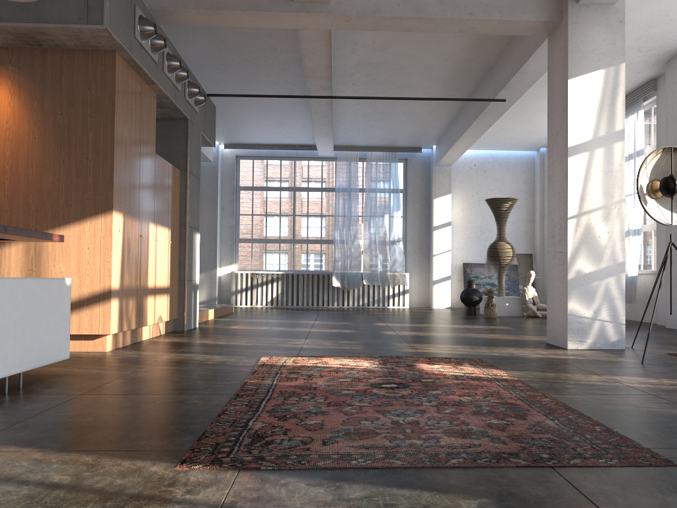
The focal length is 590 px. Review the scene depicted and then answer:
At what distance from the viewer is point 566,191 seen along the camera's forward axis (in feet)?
19.3

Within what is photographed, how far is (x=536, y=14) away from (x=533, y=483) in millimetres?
5421

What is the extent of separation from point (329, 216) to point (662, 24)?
28.6ft

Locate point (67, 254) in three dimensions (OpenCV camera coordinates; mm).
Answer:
(-2629, -111, 5205)

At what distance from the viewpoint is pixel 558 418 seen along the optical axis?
111 inches

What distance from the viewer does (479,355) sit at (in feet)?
17.2

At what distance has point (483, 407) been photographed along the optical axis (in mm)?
3040

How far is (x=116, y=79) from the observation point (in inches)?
207

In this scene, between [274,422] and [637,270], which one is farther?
[637,270]

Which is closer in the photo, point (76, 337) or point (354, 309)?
point (76, 337)

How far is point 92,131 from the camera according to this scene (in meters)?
5.24

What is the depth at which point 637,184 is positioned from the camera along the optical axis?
524cm

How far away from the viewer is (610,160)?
5871mm

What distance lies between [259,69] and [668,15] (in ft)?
18.9

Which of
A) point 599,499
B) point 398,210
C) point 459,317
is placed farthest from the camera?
point 398,210

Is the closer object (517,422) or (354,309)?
(517,422)

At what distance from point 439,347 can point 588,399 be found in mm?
2591

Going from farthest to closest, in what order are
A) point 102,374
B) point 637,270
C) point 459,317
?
point 459,317 → point 637,270 → point 102,374

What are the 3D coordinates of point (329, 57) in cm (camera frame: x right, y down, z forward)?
(-43, -266, 743)

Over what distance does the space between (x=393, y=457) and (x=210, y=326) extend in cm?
644

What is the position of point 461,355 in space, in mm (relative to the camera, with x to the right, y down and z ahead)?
(878, 791, 5220)

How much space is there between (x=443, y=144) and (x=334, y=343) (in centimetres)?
818

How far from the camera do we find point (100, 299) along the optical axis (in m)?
5.21
